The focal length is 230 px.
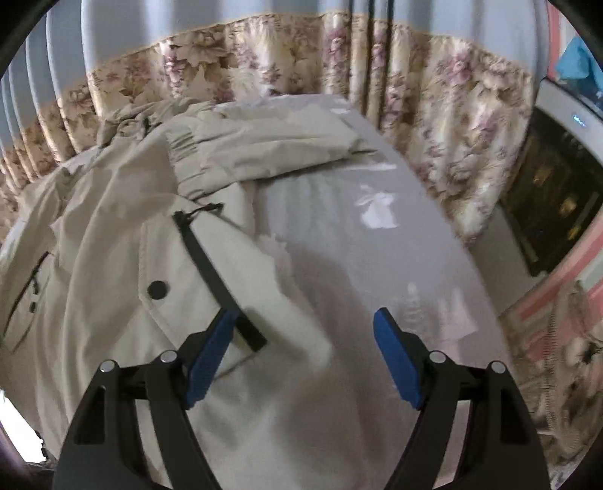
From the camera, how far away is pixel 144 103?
19.45 inches

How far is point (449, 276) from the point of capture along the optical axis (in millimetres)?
162

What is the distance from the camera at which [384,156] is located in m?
0.278

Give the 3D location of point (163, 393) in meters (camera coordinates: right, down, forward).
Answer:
(-0.042, 0.044, 0.050)

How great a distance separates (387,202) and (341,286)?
0.352ft

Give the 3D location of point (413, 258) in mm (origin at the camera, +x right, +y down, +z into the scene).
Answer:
(92, 9, 174)

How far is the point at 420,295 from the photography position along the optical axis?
153 millimetres

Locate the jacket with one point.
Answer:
[113,234]

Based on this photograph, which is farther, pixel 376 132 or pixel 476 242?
pixel 476 242

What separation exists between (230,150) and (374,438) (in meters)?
0.272

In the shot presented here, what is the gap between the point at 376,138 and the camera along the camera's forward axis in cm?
31.4

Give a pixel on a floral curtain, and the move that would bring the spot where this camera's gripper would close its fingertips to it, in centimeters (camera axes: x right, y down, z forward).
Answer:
(452, 113), offset (41.2, -40.4, 32.4)

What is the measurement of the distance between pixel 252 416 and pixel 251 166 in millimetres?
216

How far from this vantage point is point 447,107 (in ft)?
1.488

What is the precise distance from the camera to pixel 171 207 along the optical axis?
0.203 metres

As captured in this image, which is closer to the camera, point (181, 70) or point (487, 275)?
point (181, 70)

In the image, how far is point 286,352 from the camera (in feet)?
0.376

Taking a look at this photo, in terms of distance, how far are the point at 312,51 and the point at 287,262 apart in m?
0.660

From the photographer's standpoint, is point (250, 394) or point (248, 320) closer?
point (250, 394)
